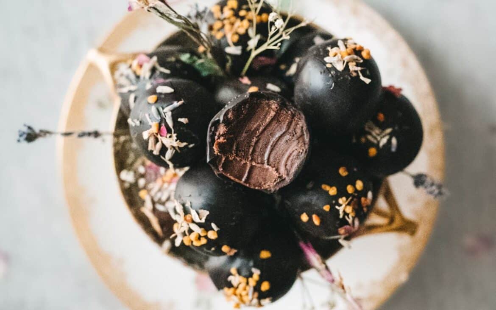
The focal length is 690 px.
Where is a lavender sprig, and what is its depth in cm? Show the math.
Pixel: (44, 133)
Edge pixels: (18, 134), (114, 133)
Span in pixels = √((114 - 18)² + (134 - 133)²) = 96 px
Physical span ≈ 3.2 cm
Depth = focal length × physical span / span in pixels = 690 × 3.2 / 96 = 23.0 cm
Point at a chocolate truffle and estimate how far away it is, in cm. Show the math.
Pixel: (259, 141)
Edge pixels: (208, 136), (308, 146)
Span in pixels = √((308 - 208)² + (146 - 136)²) = 100 px
Physical span ≈ 3.0 cm
Depth = focal length × physical span / span in pixels = 690 × 3.0 / 100 = 20.7 cm
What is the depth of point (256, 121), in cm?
20.8
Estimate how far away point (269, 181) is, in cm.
21.0
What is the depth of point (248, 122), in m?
0.21
